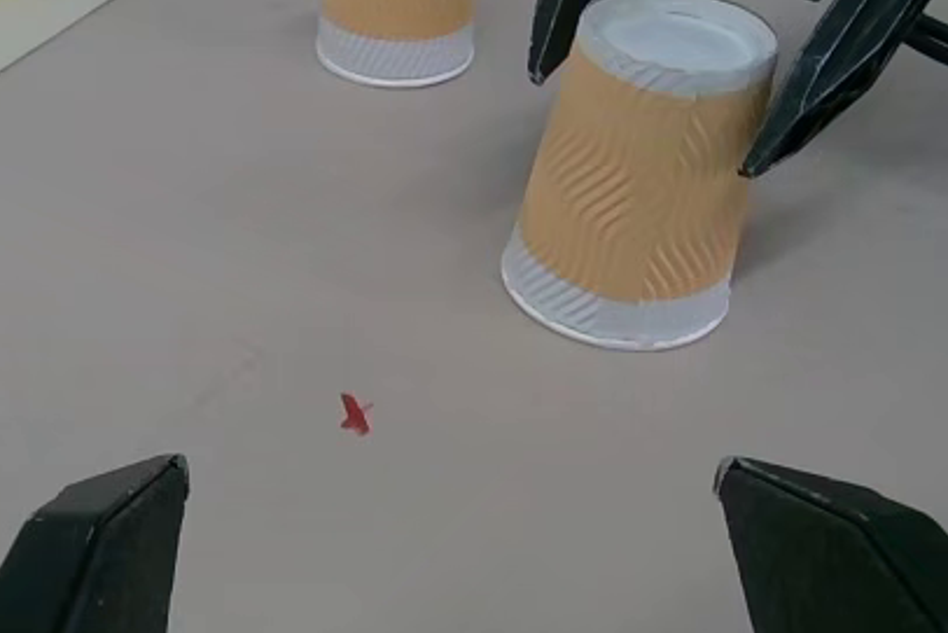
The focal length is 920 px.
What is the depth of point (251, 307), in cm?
29.7
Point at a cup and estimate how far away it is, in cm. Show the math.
Pixel: (619, 253)
Opposite edges: (541, 149), (747, 189)
Apparent span = √((747 - 541)² + (189 - 149)²) = 210 px
True span ≈ 6.2 cm
Distance from the camera = focal length · true span / apparent span = 920 · 6.2 / 210 = 27.2 cm
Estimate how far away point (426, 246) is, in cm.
32.0
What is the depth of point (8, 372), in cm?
27.3
